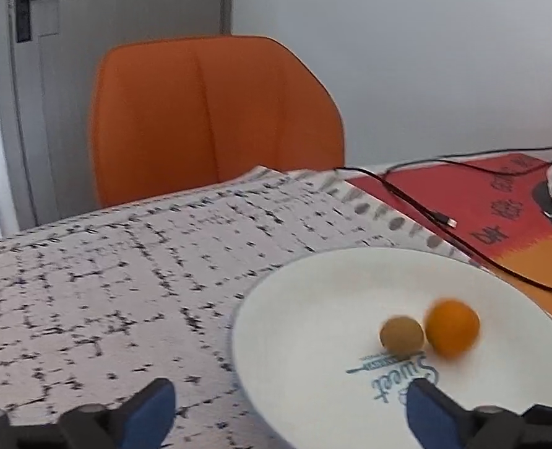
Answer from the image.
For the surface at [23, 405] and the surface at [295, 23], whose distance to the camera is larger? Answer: surface at [295, 23]
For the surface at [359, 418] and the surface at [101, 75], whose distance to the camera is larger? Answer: surface at [101, 75]
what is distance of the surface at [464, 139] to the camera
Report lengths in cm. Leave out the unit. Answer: 93.6
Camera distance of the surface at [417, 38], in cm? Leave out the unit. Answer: 97.5
